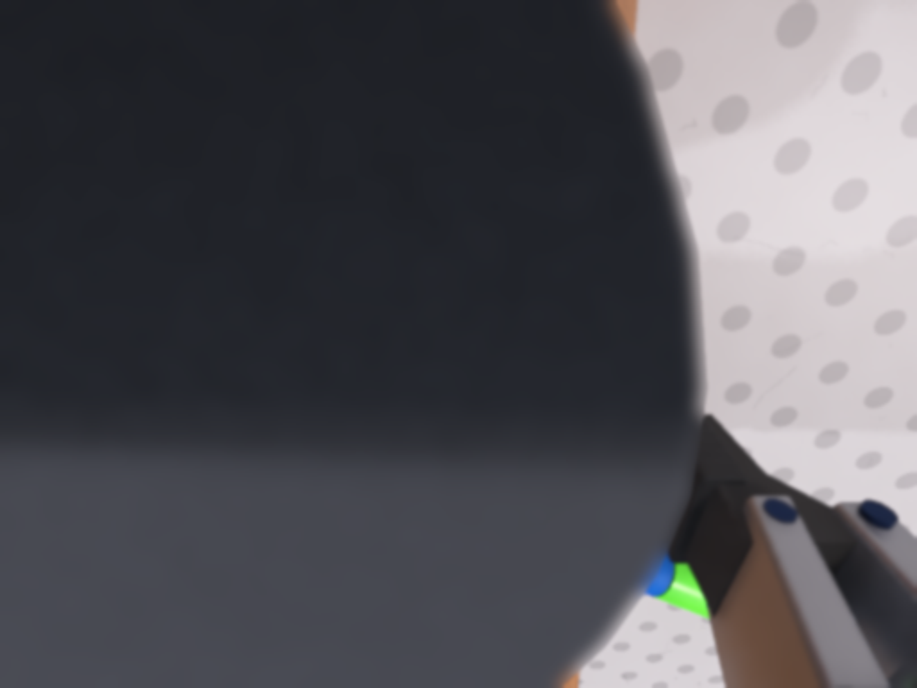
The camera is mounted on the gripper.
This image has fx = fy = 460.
What two moves in the plane at right angles to the fingers would put the TCP in line with the spot at <692, 38>? Measure in inches. Reply in plain English.
Answer: Move 1 inch to the right and 3 inches up.
How much left-right adjustment before the fingers are lined up with the spot at <855, 287>? Measure in inches. Reply in plain English.
Answer: Just about 3 inches to the right.
Check the distance from my fingertips to the cylinder near <334, 343>. Measure in inches. Reply in plain English.
Answer: Estimated at 4 inches.
